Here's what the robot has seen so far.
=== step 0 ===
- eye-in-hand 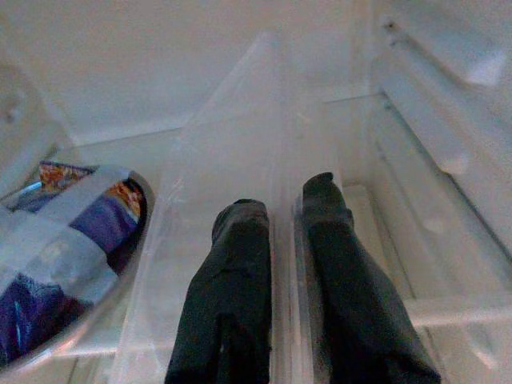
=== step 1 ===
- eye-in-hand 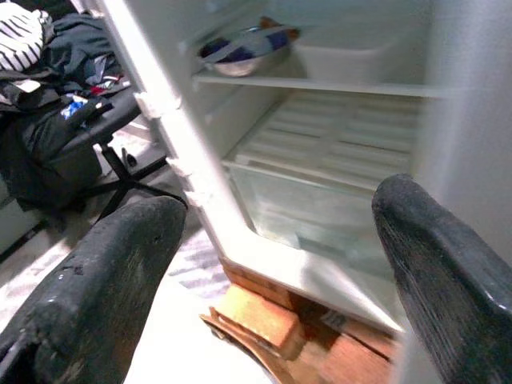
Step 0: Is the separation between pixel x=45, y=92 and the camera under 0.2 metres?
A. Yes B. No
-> B
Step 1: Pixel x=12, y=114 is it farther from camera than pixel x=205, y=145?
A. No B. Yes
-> B
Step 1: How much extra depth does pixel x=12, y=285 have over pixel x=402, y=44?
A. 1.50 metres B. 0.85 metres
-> B
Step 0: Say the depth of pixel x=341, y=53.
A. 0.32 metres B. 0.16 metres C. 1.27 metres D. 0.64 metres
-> A
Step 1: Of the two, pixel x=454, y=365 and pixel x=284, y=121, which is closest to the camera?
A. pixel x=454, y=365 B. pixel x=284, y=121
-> A
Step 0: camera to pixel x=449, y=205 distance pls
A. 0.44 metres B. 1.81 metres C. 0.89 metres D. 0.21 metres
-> D
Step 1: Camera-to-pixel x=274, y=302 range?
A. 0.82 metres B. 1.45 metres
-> A
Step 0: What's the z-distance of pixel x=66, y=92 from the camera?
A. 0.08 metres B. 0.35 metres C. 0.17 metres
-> B
